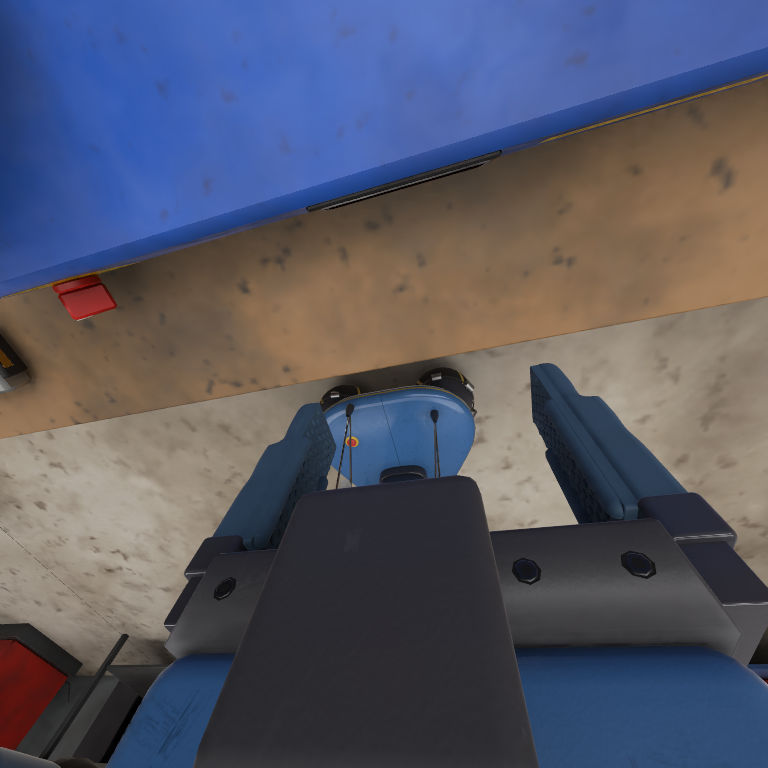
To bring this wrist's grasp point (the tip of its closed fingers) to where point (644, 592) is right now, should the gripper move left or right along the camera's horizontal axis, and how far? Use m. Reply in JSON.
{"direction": "right", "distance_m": 0.022}

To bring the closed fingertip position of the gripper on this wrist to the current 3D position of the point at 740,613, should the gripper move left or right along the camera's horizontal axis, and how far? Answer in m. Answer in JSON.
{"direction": "right", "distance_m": 0.042}

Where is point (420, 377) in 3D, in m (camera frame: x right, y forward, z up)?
(0.137, 1.253, 0.024)

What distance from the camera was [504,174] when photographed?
24.9 centimetres

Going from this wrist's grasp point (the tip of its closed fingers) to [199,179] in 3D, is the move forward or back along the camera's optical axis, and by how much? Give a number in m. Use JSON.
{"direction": "forward", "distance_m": 0.031}

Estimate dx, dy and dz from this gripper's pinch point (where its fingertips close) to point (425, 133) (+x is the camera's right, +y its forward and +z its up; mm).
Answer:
(2, 12, 139)

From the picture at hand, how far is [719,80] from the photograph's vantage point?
0.15 m

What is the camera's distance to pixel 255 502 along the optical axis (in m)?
0.11

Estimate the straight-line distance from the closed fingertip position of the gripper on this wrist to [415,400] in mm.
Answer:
933

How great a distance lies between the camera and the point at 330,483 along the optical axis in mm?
1678

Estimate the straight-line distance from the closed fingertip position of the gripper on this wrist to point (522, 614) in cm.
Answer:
10.6

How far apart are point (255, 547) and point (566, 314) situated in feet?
0.98

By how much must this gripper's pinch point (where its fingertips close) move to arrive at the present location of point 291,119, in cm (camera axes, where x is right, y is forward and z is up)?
(-6.6, 1.4, 14.8)

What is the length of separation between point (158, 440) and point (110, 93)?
1.81m

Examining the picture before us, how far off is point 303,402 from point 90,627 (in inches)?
119.57

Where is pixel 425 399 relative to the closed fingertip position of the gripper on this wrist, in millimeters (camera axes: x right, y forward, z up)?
(115, 924, -38)

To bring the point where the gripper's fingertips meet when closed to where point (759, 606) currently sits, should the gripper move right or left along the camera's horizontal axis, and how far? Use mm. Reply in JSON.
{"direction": "right", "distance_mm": 44}

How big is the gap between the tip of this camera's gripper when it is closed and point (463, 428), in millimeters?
1005

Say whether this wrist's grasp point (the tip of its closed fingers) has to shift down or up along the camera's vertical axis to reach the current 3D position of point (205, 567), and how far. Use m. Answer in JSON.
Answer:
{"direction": "down", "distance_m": 0.036}

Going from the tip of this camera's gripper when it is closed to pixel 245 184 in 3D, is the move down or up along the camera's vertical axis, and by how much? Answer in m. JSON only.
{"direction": "up", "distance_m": 0.124}
